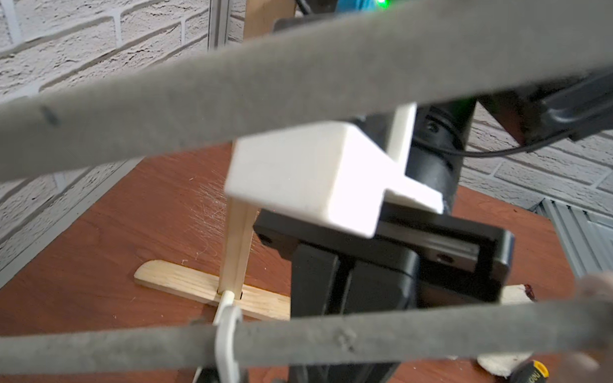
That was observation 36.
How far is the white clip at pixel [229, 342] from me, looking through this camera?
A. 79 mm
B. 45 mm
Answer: A
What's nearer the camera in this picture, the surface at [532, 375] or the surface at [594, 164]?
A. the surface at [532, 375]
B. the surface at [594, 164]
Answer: A
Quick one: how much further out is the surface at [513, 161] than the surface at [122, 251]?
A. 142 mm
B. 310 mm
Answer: B
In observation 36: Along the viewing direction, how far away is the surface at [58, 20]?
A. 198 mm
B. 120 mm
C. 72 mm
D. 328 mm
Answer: D
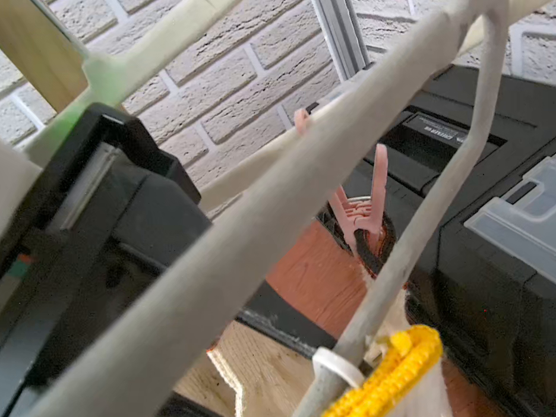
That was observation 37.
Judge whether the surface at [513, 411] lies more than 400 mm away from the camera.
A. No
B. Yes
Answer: A
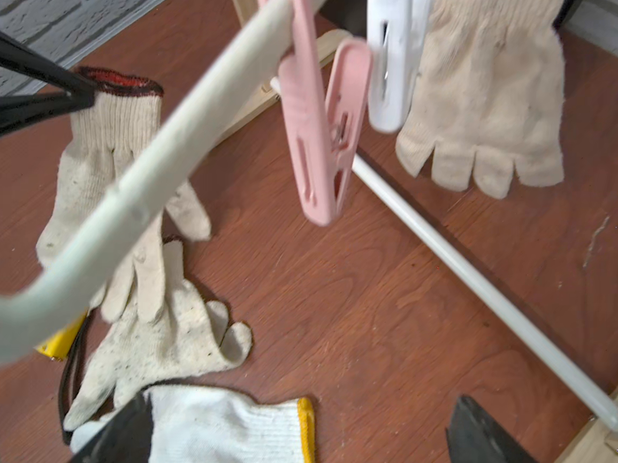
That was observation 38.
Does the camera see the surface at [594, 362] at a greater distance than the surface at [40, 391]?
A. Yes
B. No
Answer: B
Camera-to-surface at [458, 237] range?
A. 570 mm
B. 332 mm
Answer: B
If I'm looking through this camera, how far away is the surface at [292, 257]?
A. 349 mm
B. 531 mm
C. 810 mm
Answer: A
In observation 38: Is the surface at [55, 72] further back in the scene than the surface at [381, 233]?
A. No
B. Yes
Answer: A
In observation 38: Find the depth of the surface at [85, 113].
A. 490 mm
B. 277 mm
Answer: B
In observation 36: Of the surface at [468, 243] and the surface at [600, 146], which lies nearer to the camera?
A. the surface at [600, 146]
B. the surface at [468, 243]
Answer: B
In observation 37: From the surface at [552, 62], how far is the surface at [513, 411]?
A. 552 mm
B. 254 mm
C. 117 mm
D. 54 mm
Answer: B
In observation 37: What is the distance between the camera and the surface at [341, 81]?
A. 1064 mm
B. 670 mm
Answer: B
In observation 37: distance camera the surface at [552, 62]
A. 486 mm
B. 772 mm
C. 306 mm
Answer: C
